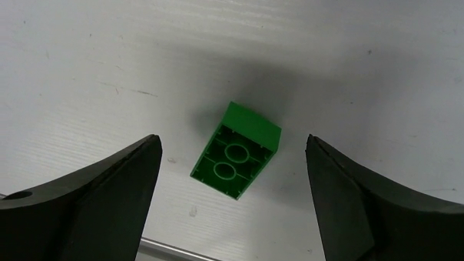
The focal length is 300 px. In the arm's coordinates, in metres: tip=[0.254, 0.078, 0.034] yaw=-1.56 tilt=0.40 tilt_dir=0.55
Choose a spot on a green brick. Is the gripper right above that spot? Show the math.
Green brick: pixel (243, 145)
Where the gripper would land: (236, 136)
Gap right in the image ≈ 0.004 m
Gap up in the image ≈ -0.003 m
Image right, in the arm's axes = (cos(yaw), sin(yaw)) = (cos(-1.56), sin(-1.56)) = (0.011, -1.000)
Image up, in the arm's axes = (-sin(yaw), cos(yaw)) = (1.000, 0.011)
Move = gap right × image right + gap up × image up = 0.004 × (0.011, -1.000) + (-0.003) × (1.000, 0.011) = (-0.003, -0.004) m
New position = tip + move = (0.254, 0.078) + (-0.003, -0.004) = (0.251, 0.074) m
Length of the move = √((-0.003)² + (-0.004)²) = 0.005 m
Lined up (within 0.02 m)? 0.005 < 0.02, so yes
